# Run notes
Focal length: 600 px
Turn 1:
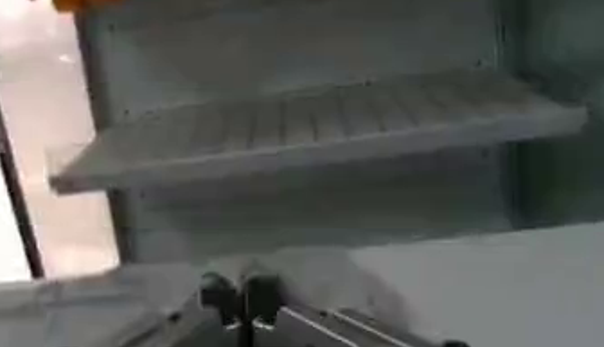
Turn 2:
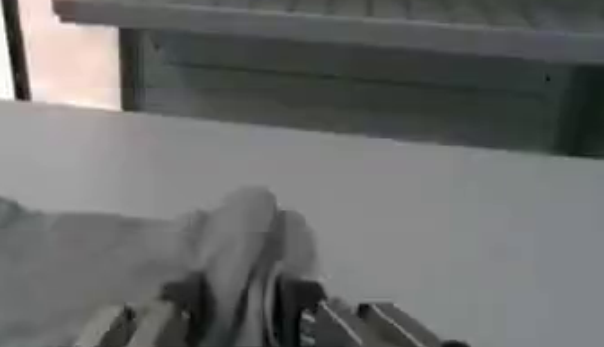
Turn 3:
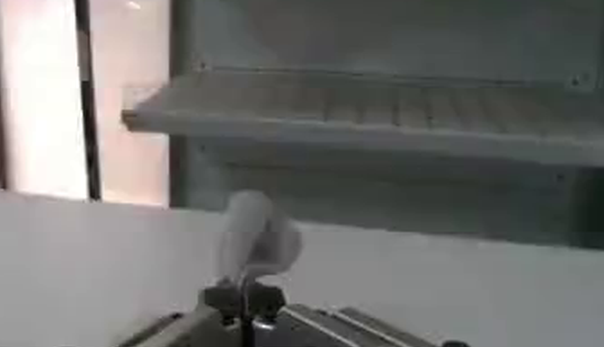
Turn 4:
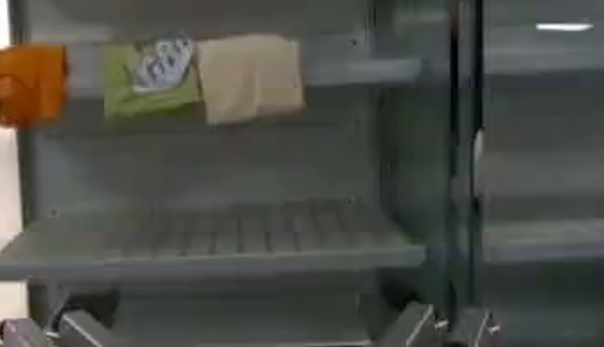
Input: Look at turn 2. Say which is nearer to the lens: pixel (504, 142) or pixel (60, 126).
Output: pixel (60, 126)
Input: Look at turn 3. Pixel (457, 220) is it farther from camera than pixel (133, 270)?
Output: Yes.
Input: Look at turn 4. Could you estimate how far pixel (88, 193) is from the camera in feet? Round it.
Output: 5ft or so.
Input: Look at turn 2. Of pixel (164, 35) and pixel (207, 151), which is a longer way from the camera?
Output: Looks like pixel (164, 35).
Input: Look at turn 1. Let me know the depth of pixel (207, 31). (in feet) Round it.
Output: That's 4ft.
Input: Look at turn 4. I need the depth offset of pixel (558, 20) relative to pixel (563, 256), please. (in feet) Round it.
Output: Around 1ft deeper.
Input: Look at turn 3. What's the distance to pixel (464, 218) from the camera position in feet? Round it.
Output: Approximately 5ft.
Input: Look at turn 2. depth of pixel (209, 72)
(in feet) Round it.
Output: About 4ft.
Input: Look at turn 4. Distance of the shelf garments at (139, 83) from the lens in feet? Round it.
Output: I'd say 4ft.
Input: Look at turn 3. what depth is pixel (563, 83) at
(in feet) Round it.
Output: 4ft from the camera.
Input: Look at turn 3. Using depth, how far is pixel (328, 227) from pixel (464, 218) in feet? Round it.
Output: Close to 3ft.
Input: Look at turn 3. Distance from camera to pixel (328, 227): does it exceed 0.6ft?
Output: Yes.
